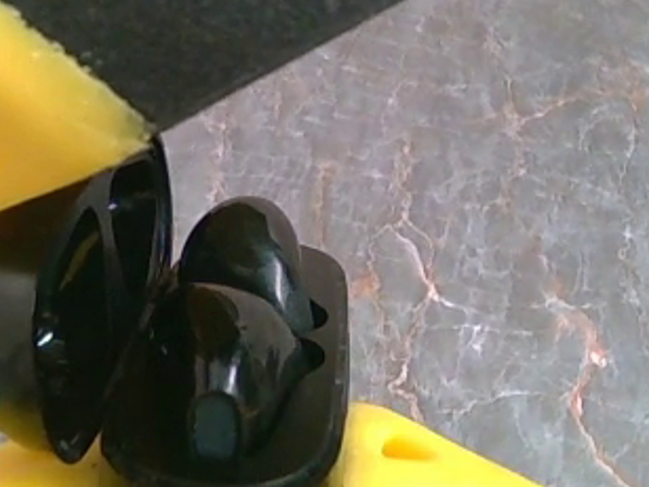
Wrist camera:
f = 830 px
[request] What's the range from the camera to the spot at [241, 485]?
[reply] 6.4 cm
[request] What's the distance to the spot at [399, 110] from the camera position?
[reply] 42.2 cm
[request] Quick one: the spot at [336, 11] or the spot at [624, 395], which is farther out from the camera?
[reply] The spot at [624, 395]
